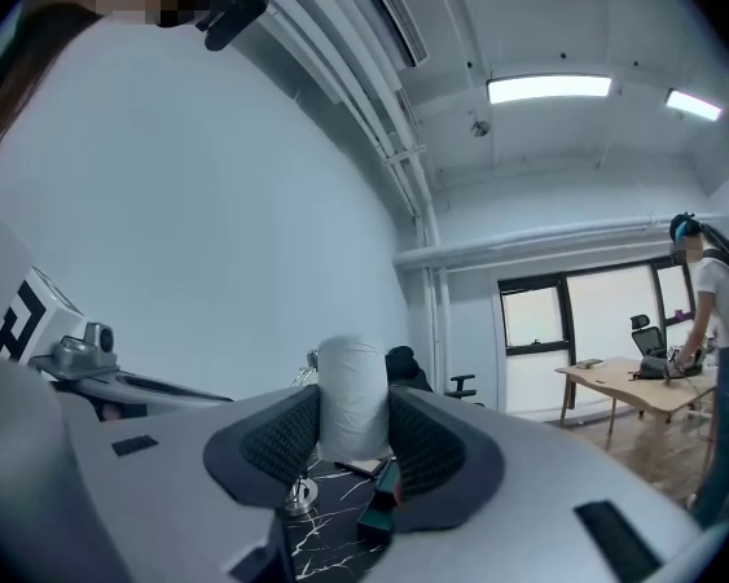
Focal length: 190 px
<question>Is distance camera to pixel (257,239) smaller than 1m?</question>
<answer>yes</answer>
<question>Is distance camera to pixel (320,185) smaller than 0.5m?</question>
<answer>no</answer>
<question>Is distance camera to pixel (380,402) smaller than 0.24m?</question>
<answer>yes</answer>
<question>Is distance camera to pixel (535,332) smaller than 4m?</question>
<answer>yes</answer>
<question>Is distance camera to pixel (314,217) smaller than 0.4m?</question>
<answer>no</answer>
